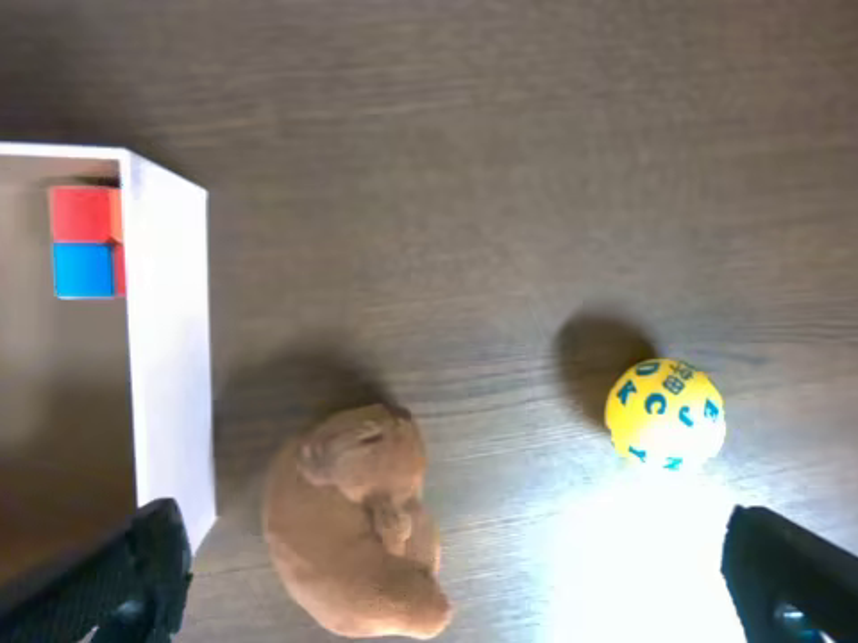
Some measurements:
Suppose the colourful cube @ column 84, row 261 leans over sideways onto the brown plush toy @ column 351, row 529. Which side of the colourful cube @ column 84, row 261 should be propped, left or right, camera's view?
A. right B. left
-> A
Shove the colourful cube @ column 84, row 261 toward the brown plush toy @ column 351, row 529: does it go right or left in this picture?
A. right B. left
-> A
